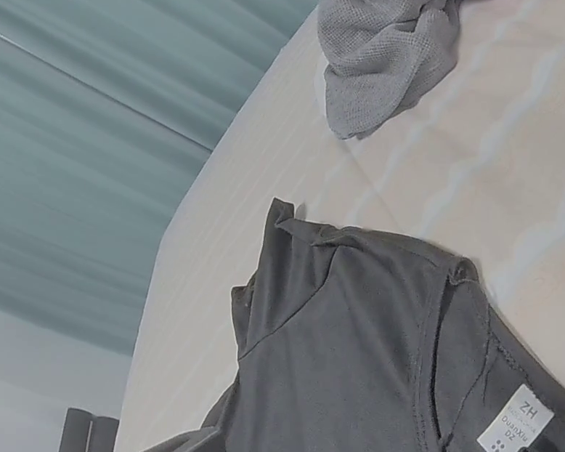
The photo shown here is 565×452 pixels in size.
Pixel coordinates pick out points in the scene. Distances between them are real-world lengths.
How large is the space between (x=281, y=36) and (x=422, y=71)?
1.350 meters

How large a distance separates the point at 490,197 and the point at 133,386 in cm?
93.4

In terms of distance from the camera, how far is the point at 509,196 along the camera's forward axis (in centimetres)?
17.7

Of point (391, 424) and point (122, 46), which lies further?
point (122, 46)

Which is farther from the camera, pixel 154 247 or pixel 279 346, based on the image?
pixel 154 247

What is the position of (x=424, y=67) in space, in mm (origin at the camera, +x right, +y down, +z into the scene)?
(109, -130, 278)

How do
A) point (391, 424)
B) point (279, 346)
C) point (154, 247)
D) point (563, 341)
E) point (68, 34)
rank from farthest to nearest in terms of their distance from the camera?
point (154, 247) > point (68, 34) > point (279, 346) > point (391, 424) > point (563, 341)

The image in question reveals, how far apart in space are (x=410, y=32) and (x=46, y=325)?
9.703 ft

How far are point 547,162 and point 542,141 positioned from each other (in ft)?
0.052

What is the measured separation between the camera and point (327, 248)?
0.304 meters

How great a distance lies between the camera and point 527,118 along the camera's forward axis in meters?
0.186

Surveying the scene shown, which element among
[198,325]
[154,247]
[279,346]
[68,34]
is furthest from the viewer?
[154,247]

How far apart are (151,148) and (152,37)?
1.619ft

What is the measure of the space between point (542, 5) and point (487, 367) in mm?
262

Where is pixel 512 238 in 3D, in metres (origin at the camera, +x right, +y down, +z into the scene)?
(0.114, 0.006, 0.165)

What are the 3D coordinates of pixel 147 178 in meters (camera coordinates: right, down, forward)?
(-0.655, -0.228, 1.846)

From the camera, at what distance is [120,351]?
8.745 ft

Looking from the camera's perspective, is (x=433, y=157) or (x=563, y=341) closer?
(x=563, y=341)

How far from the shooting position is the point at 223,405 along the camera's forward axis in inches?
13.96

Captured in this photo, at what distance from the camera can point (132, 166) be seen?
1811 mm

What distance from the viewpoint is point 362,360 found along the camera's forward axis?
21.8cm

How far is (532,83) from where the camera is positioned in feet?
0.633

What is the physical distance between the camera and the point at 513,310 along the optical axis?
0.148 meters
